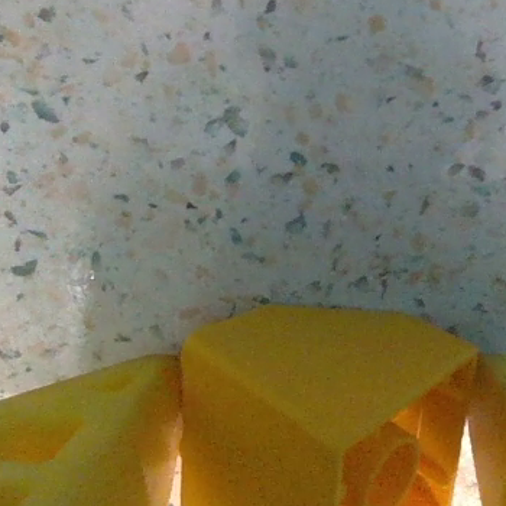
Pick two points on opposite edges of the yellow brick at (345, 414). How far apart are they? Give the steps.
Real span: about 4.0 cm
Opposite edges: (185, 414), (464, 414)
Span in pixels = 464 - 185 = 279 px
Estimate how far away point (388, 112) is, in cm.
8.2
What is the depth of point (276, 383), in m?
0.069
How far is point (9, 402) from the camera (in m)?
0.071
